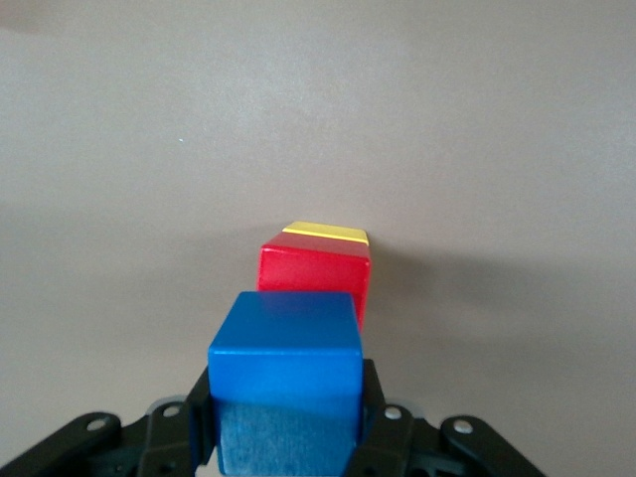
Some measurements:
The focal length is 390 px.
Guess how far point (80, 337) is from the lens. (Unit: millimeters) approximately 287 mm
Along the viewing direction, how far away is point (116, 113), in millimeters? approximately 261 mm
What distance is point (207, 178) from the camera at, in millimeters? approximately 263 mm
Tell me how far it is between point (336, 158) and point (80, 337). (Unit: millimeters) approximately 232 mm
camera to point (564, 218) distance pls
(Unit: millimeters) approximately 250 mm
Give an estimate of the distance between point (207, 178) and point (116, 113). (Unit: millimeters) approximately 76 mm
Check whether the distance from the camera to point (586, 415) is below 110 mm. nope
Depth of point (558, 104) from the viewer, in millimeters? approximately 240 mm
